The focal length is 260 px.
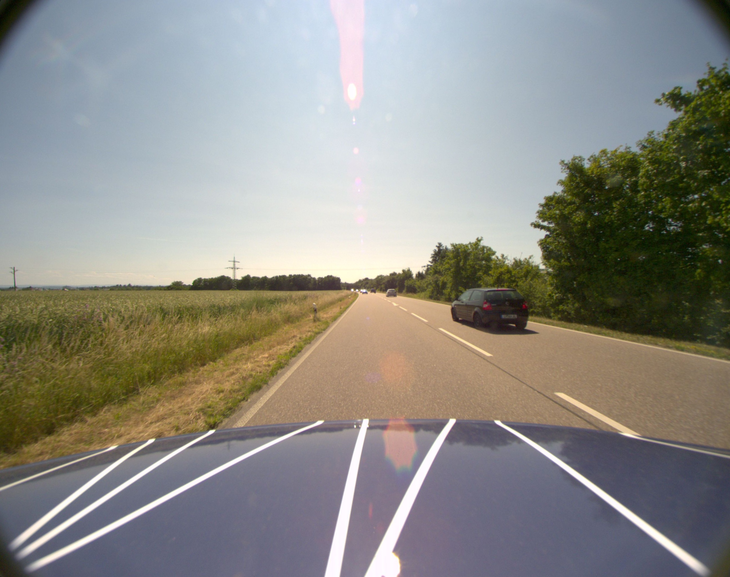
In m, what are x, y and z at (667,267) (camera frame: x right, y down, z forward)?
(8.76, -0.69, 7.46)

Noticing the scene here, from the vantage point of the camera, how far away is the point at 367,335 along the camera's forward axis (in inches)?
358

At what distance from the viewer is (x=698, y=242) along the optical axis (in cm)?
658

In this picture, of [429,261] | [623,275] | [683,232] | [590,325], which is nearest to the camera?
[683,232]

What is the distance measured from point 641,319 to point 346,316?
41.3ft

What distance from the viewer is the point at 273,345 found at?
27.5ft

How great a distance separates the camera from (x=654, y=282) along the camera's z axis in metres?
7.77

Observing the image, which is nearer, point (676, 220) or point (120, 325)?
point (120, 325)

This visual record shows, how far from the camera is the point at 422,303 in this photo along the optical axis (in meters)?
24.5

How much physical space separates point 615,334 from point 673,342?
161 centimetres

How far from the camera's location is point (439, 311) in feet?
54.7

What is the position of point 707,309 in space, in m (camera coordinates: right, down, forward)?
(8.69, 0.47, 6.53)

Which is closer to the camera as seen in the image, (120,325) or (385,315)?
(120,325)

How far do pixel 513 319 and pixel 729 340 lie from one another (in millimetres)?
5387

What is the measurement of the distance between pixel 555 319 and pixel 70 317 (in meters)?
11.6

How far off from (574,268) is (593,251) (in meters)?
1.45

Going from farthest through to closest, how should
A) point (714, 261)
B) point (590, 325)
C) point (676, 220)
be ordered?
point (590, 325) → point (676, 220) → point (714, 261)

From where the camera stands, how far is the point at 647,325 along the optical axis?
7.87m

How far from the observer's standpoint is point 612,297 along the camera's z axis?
29.8 ft

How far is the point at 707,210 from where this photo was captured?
6.05 metres

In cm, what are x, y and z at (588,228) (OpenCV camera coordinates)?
(830, -233, 959)

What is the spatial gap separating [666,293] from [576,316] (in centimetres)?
355
